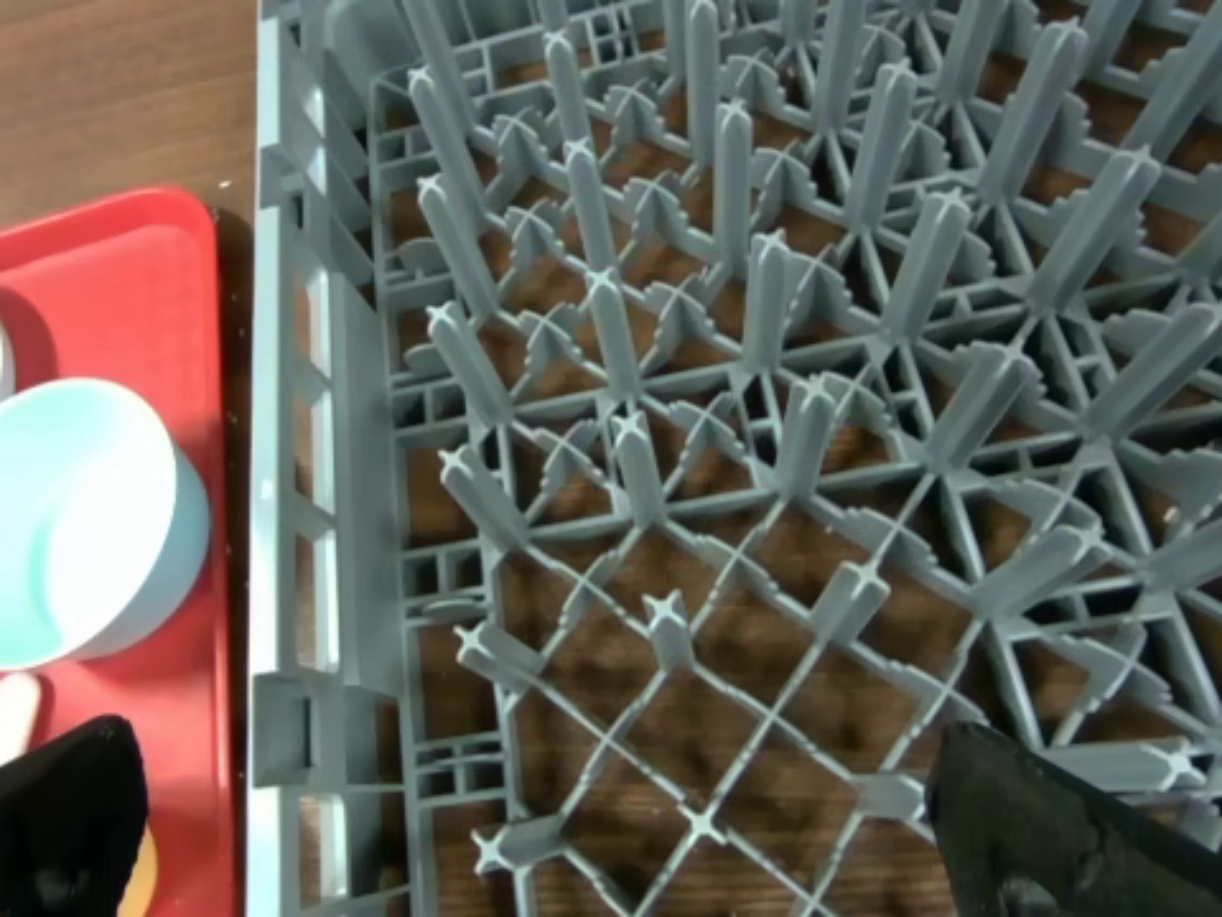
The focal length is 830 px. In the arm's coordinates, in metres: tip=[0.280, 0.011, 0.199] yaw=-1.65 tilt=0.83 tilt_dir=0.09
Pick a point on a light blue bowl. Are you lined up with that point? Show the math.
Light blue bowl: pixel (54, 556)
Going straight down, the gripper lands at: (647, 783)
Error right in the picture ≈ -0.257 m
Error up in the picture ≈ 0.090 m
Picture right, in the arm's axes = (cos(yaw), sin(yaw)) = (cos(-1.65), sin(-1.65)) = (-0.079, -0.997)
Picture up, in the arm's axes = (-sin(yaw), cos(yaw)) = (0.997, -0.079)
Move = error right · picture right + error up · picture up = -0.257 · (-0.079, -0.997) + 0.090 · (0.997, -0.079) = (0.110, 0.249) m
Goal = tip + move = (0.280, 0.011) + (0.110, 0.249) = (0.390, 0.260) m
Length of the move = √(0.110² + 0.249²) = 0.272 m
Lined up (within 0.02 m)? 0.272 ≥ 0.02, so no
